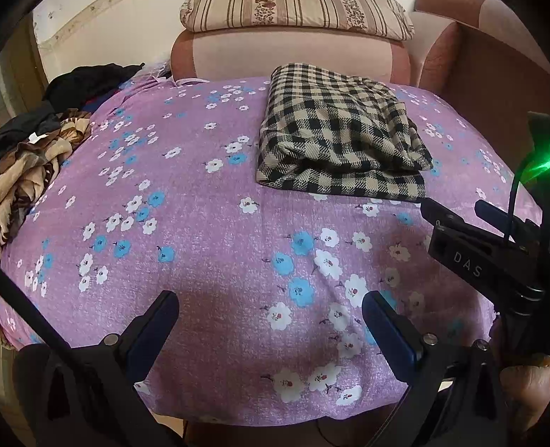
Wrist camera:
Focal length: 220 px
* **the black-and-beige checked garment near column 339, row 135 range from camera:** 21.8 cm
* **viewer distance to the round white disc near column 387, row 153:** no round white disc in this image
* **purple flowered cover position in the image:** column 209, row 219
